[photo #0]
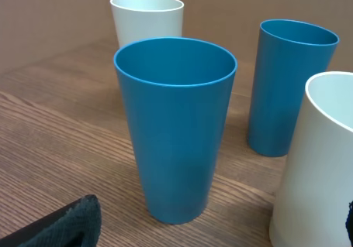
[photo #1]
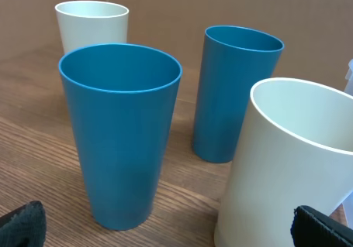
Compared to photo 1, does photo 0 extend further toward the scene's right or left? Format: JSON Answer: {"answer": "left"}
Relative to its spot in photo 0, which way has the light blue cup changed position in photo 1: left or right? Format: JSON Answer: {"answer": "left"}
